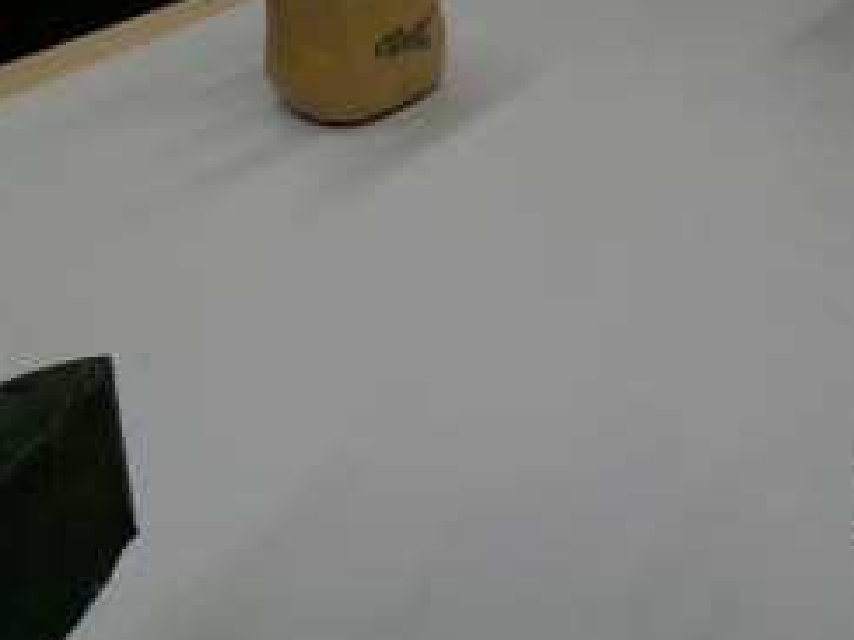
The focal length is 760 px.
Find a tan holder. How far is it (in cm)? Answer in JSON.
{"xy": [355, 43], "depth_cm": 31.7}
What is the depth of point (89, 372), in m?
0.088
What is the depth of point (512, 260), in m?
0.270
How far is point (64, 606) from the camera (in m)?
0.082
